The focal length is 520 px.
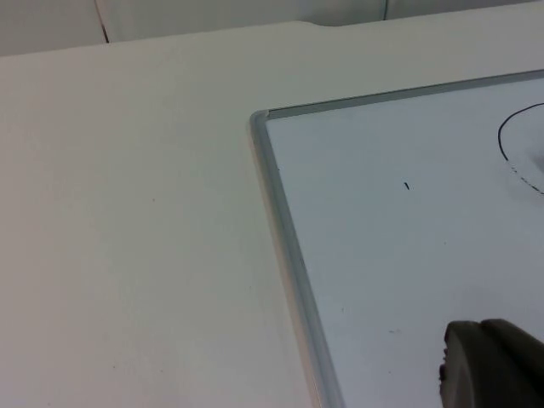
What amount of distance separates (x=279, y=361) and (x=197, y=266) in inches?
4.56

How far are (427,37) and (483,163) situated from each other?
25.2 cm

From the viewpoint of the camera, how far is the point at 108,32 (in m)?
0.719

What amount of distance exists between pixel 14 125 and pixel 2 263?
0.651 feet

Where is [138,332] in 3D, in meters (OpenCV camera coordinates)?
(-0.107, 0.103, 0.419)

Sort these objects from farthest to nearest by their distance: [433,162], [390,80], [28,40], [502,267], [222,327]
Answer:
[28,40]
[390,80]
[433,162]
[502,267]
[222,327]

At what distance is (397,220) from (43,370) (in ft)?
1.068

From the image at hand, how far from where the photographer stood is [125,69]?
2.199 feet

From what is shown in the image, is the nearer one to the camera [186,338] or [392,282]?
[186,338]

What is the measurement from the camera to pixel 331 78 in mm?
651

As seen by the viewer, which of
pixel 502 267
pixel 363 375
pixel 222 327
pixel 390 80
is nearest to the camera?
pixel 363 375

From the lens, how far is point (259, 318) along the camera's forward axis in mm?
426

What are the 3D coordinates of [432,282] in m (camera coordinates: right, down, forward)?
(0.136, 0.067, 0.444)

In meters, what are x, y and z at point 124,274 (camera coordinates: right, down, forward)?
(-0.129, 0.062, 0.457)

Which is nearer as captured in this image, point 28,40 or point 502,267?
point 502,267

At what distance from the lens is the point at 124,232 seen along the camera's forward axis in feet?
1.609

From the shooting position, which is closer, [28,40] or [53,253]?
[53,253]

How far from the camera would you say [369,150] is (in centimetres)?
55.6

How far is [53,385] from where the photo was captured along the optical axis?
15.41 inches

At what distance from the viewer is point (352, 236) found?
48.0 centimetres

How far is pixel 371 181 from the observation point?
0.525 metres

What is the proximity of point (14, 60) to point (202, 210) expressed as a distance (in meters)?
0.373

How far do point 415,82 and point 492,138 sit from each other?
127mm
